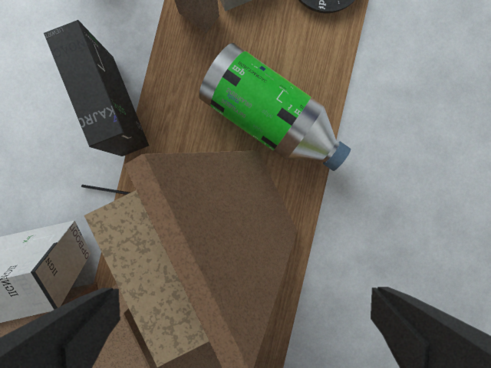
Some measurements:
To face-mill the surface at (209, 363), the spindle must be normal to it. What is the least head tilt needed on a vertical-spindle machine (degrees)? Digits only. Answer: 90
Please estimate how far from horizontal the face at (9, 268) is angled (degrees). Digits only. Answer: 64
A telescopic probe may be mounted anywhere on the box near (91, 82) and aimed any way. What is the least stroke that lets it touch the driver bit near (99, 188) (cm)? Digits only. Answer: 4
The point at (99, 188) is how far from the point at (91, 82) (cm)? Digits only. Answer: 13
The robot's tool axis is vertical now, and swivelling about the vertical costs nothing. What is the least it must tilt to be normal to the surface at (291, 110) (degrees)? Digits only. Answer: 3
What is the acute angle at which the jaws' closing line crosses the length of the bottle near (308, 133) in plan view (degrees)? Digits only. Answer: 35
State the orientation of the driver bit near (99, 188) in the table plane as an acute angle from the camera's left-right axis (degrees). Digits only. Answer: 9
